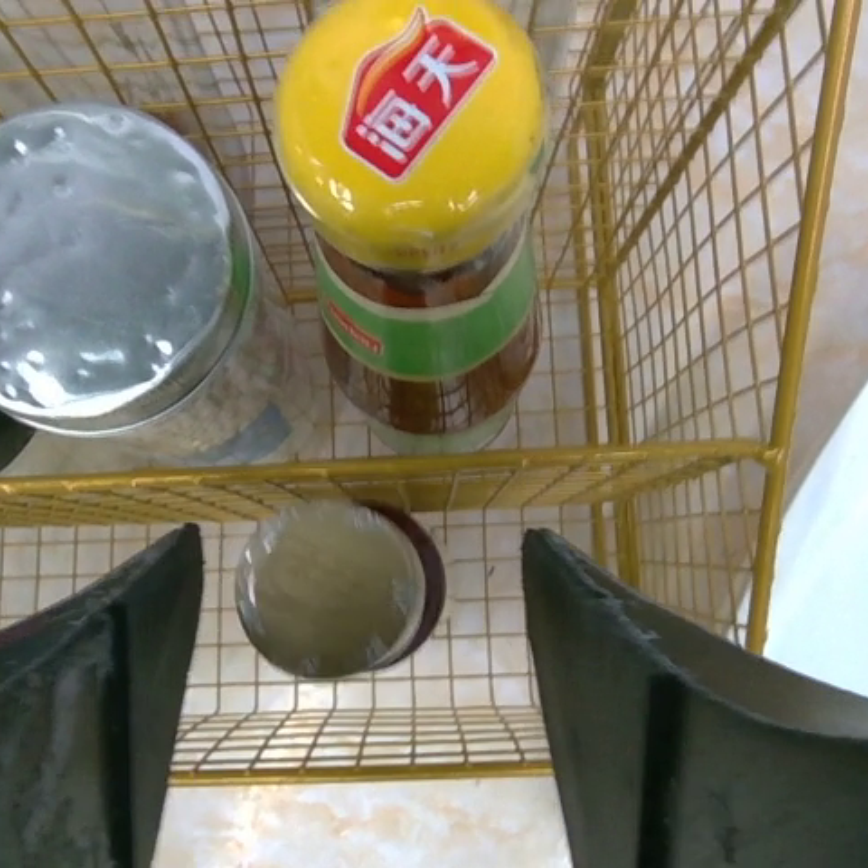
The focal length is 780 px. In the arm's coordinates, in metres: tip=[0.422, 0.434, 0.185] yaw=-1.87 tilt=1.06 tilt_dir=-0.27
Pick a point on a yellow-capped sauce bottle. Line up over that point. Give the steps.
Yellow-capped sauce bottle: at (411, 103)
Spot straight below the gripper: (361, 547)
Offset right in the picture ≈ 0.010 m
Offset up in the picture ≈ 0.046 m
Picture right, in the arm's axes = (cos(yaw), sin(yaw)) = (cos(-1.87), sin(-1.87)) = (-0.295, -0.956)
Picture up, in the arm's axes = (-sin(yaw), cos(yaw)) = (0.956, -0.295)
Move = offset right · picture right + offset up · picture up = 0.010 · (-0.295, -0.956) + 0.046 · (0.956, -0.295) = (0.041, -0.023) m
Goal = tip + move = (0.422, 0.434) + (0.041, -0.023) = (0.463, 0.411) m
Length of the move = √(0.041² + (-0.023)²) = 0.047 m
Already lined up (within 0.02 m)? 0.047 ≥ 0.02, so no
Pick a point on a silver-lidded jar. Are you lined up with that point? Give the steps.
Silver-lidded jar: at (102, 317)
Spot straight below the gripper: (361, 547)
Offset right in the picture ≈ -0.043 m
Offset up in the picture ≈ 0.037 m
Picture right, in the arm's axes = (cos(yaw), sin(yaw)) = (cos(-1.87), sin(-1.87)) = (-0.295, -0.956)
Picture up, in the arm's axes = (-sin(yaw), cos(yaw)) = (0.956, -0.295)
Move = offset right · picture right + offset up · picture up = -0.043 · (-0.295, -0.956) + 0.037 · (0.956, -0.295) = (0.048, 0.030) m
Goal = tip + move = (0.422, 0.434) + (0.048, 0.030) = (0.470, 0.464) m
Length of the move = √(0.048² + 0.030²) = 0.057 m
Lined up (within 0.02 m)? 0.057 ≥ 0.02, so no
